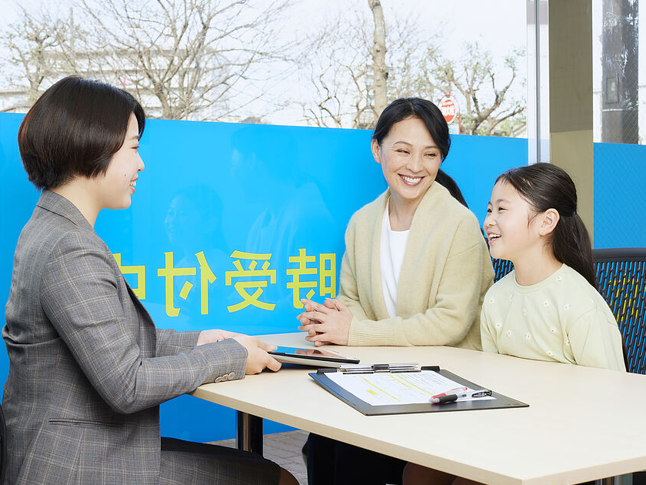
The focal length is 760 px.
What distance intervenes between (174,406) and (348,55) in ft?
4.95

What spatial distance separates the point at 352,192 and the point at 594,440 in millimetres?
1927

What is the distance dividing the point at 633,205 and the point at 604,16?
0.84 meters

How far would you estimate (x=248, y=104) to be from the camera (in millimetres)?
2737

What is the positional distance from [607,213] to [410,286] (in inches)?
62.3

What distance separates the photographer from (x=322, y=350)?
1.81 m

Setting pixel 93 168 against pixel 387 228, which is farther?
pixel 387 228

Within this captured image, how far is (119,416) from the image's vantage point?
4.63ft

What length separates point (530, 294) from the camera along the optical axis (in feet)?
6.07

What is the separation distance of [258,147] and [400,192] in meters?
0.62

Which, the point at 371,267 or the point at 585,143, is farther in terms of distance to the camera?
the point at 585,143

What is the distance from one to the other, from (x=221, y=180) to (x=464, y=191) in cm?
106

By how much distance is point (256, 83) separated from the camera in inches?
109

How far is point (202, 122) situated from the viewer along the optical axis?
2.59m

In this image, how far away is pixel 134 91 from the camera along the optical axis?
2.62m

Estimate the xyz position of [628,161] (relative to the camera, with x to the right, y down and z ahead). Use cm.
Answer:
(136, -36, 337)

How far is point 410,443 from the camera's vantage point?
3.44ft

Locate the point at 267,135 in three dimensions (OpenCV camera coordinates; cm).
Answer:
(-20, -38, 271)

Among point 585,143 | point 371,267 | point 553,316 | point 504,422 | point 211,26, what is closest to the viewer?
point 504,422

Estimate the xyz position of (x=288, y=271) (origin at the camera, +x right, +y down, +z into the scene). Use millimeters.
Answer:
(-126, 104, 2744)

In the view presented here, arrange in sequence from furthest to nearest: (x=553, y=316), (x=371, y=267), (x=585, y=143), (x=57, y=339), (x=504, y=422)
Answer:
(x=585, y=143) > (x=371, y=267) > (x=553, y=316) > (x=57, y=339) > (x=504, y=422)

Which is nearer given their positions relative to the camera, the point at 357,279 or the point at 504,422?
the point at 504,422

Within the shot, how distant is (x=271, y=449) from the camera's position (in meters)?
3.07
